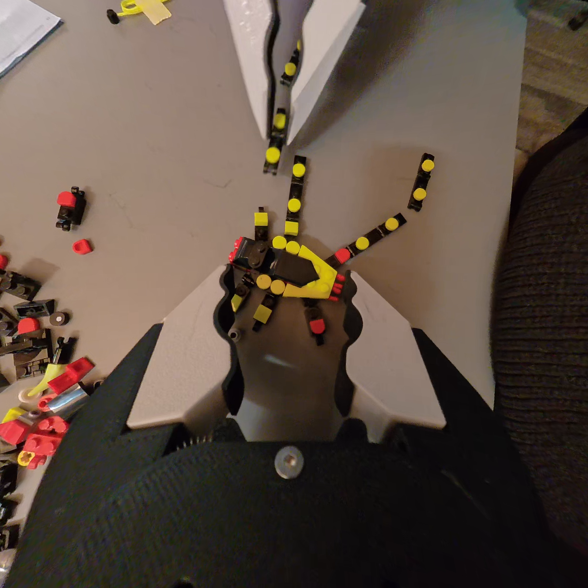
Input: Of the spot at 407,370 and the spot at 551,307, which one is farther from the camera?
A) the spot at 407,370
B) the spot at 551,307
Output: B)
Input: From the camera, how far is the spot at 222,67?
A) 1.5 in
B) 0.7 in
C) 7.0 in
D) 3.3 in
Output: C)
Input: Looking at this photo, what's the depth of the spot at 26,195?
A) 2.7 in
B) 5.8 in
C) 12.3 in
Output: B)
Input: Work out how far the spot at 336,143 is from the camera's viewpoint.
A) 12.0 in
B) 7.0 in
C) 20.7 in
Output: B)
